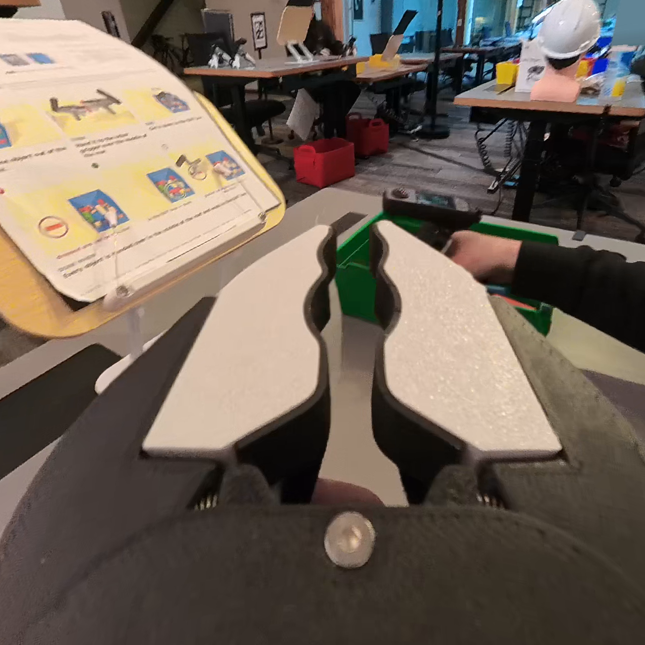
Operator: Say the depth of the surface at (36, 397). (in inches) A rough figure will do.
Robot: The surface at (36, 397) is at a depth of 21 inches.
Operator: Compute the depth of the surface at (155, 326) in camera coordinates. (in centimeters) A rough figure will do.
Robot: The z-distance from the camera to the surface at (155, 326) is 64 centimeters.
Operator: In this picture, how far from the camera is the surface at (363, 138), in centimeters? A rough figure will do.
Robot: Seen from the camera, the surface at (363, 138) lies at a depth of 344 centimeters.
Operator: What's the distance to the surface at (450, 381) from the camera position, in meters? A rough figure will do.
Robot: From the lens, the surface at (450, 381) is about 0.07 meters away.
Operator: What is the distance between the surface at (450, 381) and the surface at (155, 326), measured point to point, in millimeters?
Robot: The surface at (450, 381) and the surface at (155, 326) sit about 624 millimeters from each other.
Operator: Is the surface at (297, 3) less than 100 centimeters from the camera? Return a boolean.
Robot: false
